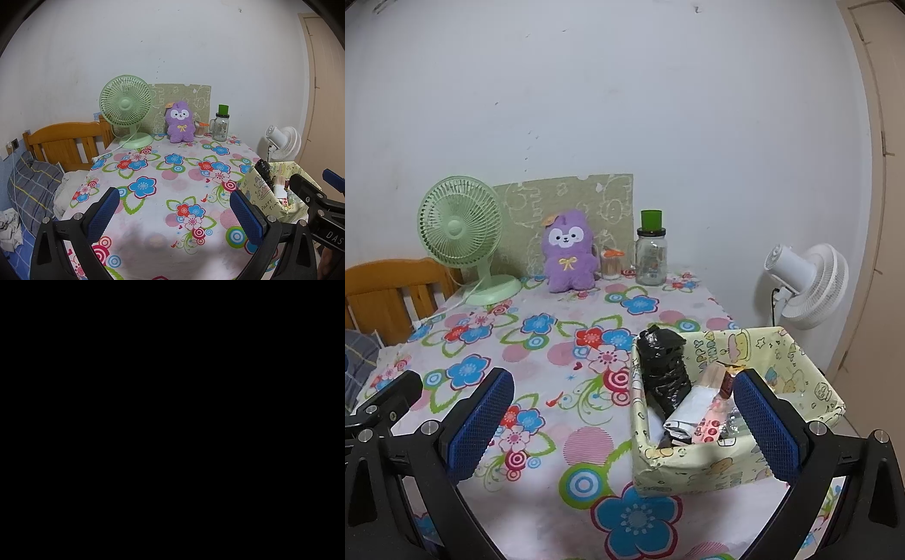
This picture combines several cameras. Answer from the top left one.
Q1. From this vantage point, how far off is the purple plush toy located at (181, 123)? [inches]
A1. approximately 24.5 in

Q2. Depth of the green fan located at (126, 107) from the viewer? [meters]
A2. approximately 0.458 m

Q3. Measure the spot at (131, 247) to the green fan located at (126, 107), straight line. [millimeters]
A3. approximately 446 mm

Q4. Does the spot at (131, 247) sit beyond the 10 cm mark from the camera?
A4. yes

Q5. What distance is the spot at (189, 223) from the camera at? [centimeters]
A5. approximately 25.9 cm

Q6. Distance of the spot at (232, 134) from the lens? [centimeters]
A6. approximately 75.4 cm

